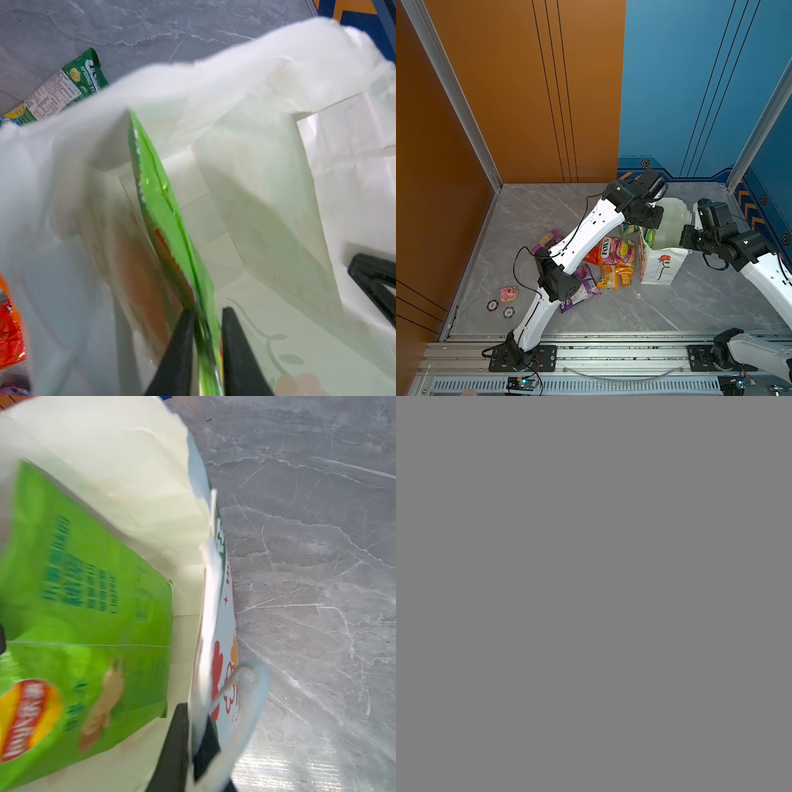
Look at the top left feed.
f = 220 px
the small green packet at [53, 92] forward distance from tips along the gripper's pointing direction: 234 millimetres
TCP correction for the small green packet at [53, 92]: 184 millimetres to the left; 70 millimetres up
